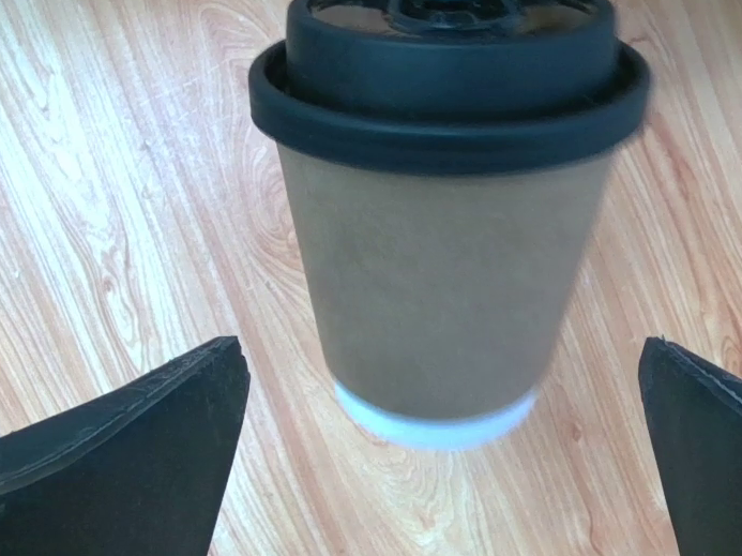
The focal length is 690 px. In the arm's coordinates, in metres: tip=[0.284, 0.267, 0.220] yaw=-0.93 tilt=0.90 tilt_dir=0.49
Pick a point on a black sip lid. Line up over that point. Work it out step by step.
Black sip lid: pixel (419, 86)
Going straight down, the gripper lands at: (374, 309)
Gap right in the picture ~ -0.009 m (as if seen from straight overhead; perspective puts the point's pixel right of the landing spot)
Gap up in the picture ~ 0.050 m
Picture right, in the arm's axes = (cos(yaw), sin(yaw)) = (cos(-0.93), sin(-0.93)) = (0.598, -0.802)
Picture up, in the arm's axes = (-sin(yaw), cos(yaw)) = (0.802, 0.598)
Move = gap right * picture right + gap up * picture up = -0.009 * (0.598, -0.802) + 0.050 * (0.802, 0.598) = (0.035, 0.037) m
New position = tip + move = (0.284, 0.267) + (0.035, 0.037) = (0.319, 0.304) m
Distance to move = sqrt(0.035**2 + 0.037**2) = 0.051 m
Lined up to begin with (within 0.02 m)? 0.051 >= 0.02, so no
